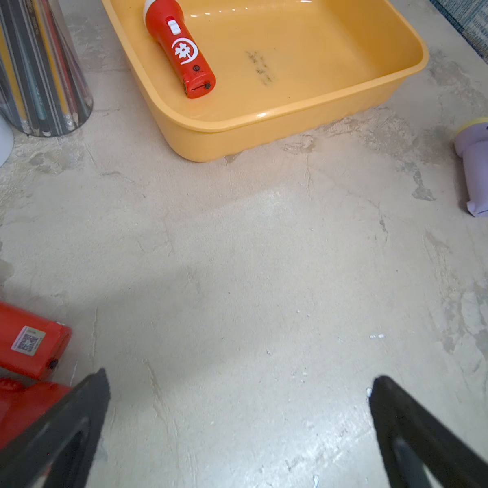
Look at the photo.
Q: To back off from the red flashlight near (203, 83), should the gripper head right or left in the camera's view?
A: right
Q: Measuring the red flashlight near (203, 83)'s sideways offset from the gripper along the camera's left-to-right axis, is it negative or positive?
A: negative
